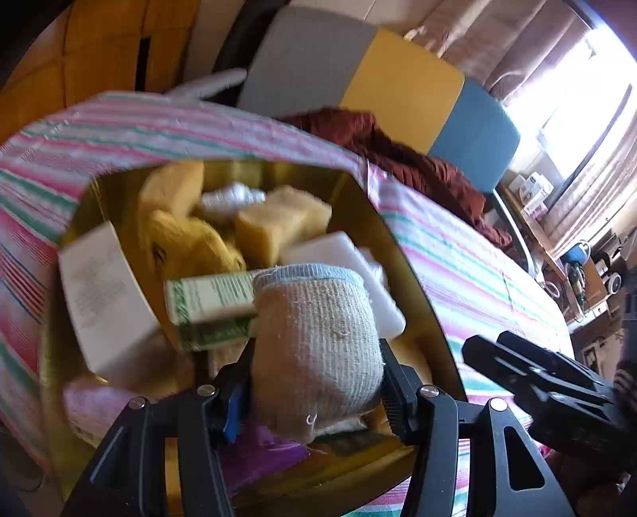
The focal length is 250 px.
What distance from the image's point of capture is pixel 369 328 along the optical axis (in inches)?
3.73

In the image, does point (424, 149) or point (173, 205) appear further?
point (424, 149)

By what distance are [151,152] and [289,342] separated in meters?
0.333

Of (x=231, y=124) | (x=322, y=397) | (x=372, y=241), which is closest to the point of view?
(x=322, y=397)

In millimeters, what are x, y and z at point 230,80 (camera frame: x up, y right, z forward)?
(658, -288, 572)

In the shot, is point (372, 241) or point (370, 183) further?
point (370, 183)

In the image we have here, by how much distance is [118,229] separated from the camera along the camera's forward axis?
6.91 inches

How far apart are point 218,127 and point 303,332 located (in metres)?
0.385

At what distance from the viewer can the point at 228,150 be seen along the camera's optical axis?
29.0 centimetres

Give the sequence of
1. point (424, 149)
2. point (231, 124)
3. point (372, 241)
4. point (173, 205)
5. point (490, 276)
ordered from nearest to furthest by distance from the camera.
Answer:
point (173, 205), point (372, 241), point (231, 124), point (490, 276), point (424, 149)

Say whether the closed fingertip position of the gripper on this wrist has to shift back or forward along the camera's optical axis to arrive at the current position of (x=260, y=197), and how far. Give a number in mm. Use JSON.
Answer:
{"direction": "forward", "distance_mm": 80}

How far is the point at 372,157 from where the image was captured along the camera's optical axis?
1.516 feet

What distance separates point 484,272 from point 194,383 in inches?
17.99

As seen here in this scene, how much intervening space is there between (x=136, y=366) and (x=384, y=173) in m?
0.451

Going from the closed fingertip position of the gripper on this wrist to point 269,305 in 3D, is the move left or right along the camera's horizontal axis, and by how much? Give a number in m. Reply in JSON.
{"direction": "left", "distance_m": 0.019}

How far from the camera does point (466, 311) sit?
0.284 meters

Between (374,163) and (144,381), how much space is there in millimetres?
511

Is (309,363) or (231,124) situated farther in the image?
(231,124)

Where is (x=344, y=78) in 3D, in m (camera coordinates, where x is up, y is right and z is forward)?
(0.701, 0.097, 0.638)

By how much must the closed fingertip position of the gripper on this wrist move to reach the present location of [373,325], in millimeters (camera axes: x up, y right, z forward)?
(15, 23, -32)

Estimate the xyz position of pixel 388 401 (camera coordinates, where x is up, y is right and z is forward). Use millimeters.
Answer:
(-46, 27, 81)

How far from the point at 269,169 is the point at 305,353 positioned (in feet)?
0.652

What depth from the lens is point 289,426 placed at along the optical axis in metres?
0.077

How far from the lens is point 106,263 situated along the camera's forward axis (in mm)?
109

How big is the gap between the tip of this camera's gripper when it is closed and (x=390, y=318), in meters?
0.050

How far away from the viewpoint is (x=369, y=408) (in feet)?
0.275

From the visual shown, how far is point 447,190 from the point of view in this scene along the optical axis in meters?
0.481
